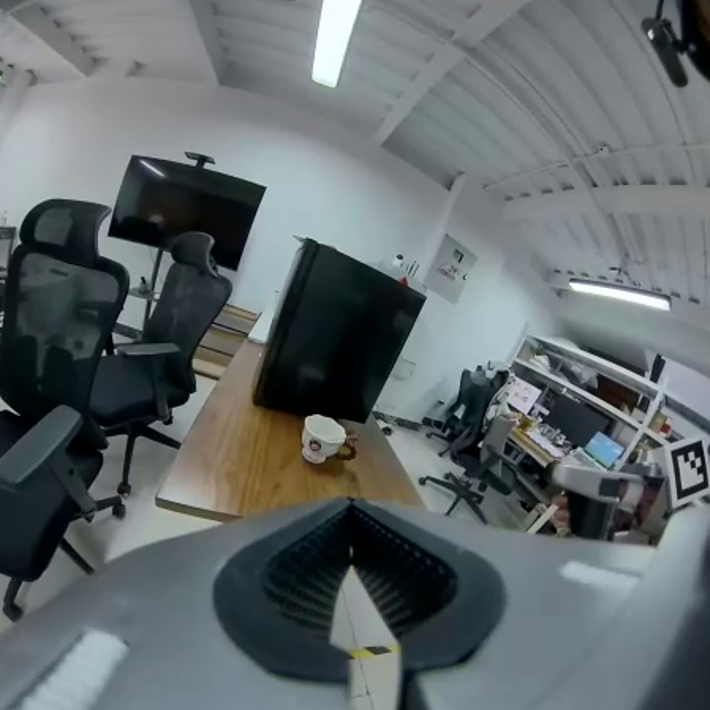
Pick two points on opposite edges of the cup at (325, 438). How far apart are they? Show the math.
True size ≈ 10.7 cm
Endpoints: (302, 438), (348, 438)
Size in the image = 348 − 302 = 46 px
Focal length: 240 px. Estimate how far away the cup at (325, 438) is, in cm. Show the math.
Depth = focal length × true size / size in the image = 240 × 10.7 / 46 = 55.8 cm
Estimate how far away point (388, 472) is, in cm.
65.2
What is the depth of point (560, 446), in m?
1.809
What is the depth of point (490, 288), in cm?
241.5
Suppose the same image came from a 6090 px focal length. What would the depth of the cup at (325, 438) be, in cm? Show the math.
Depth = focal length × true size / size in the image = 6090 × 10.7 / 46 = 1416.6 cm
